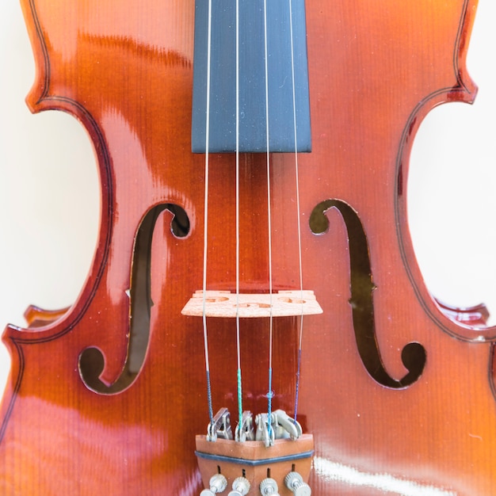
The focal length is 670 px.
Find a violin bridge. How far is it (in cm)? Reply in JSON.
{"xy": [252, 304], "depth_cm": 23.3}
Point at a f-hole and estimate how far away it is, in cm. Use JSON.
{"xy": [365, 298], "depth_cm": 24.9}
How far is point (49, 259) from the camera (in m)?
0.323
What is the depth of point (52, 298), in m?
0.322
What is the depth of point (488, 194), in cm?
32.0
